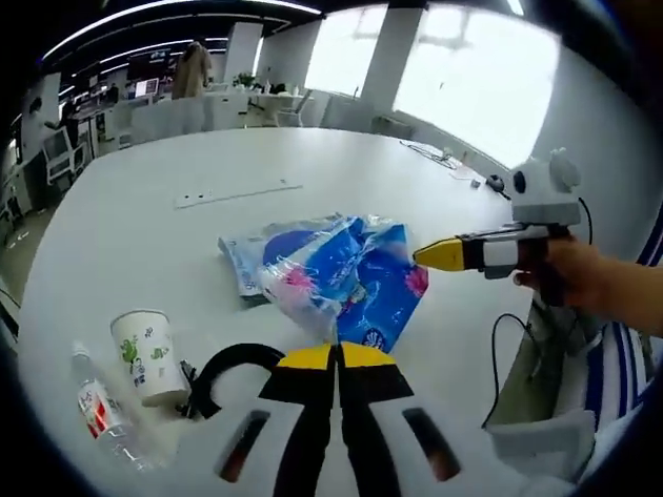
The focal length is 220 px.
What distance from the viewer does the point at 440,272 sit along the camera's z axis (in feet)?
1.249

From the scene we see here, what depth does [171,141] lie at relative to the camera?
0.627 metres

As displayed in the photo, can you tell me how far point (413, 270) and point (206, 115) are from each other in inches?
43.97

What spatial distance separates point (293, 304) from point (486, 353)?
324 mm

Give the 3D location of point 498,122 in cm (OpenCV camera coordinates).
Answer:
(162.1, -123.1, 143.7)

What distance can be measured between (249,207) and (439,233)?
0.429 meters

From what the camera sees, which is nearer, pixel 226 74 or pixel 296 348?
pixel 296 348

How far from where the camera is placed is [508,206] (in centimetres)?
97.7

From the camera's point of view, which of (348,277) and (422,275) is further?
(422,275)

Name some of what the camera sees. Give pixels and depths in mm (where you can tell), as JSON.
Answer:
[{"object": "paper cup", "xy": [146, 355]}, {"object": "water bottle", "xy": [105, 416]}, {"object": "blue tissue pack", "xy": [357, 274], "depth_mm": 167}, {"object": "white counter", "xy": [205, 153], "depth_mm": 566}]

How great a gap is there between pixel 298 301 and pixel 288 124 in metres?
2.953

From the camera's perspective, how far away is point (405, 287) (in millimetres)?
184

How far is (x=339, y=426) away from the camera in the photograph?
0.168 m

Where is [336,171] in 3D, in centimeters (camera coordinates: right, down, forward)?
(1.3, -22.3, 62.0)

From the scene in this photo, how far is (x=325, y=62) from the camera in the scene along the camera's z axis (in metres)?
2.993

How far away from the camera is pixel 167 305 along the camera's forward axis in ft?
0.713

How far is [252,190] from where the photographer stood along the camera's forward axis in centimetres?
45.0

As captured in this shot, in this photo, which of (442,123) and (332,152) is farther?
(442,123)
